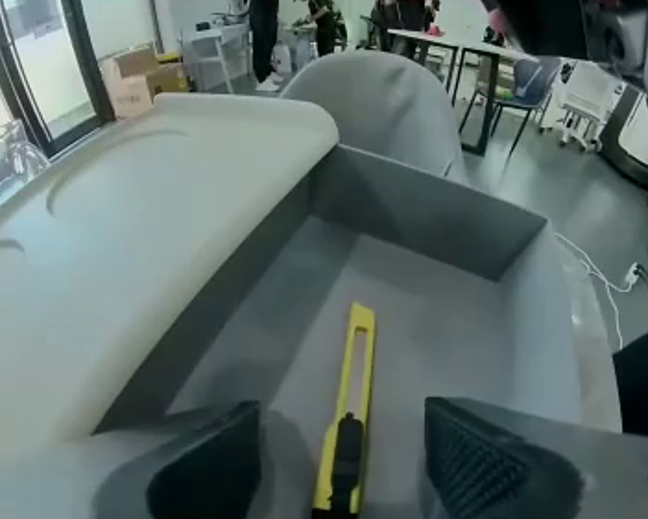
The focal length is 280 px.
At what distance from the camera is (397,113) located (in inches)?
16.25

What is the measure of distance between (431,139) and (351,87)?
161 mm

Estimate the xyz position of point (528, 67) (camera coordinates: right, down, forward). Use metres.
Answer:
(1.423, -1.386, 1.475)

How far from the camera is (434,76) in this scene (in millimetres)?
364

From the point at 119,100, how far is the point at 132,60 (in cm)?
41.3

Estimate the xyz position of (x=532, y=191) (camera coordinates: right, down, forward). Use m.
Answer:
(1.353, -0.461, 1.534)

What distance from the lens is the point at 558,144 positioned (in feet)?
7.119

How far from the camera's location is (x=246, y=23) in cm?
245.4

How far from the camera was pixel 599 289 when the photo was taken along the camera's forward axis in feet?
3.378

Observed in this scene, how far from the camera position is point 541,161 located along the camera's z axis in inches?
72.82

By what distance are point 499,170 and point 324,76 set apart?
68.25 inches

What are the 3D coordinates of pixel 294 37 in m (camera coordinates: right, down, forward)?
(-0.469, -3.252, 3.517)

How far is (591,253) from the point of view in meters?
1.179

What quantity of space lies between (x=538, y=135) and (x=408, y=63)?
9.536 feet

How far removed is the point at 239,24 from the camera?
2416 millimetres

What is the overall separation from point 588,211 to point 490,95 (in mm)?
1037

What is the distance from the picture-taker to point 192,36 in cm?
222.4
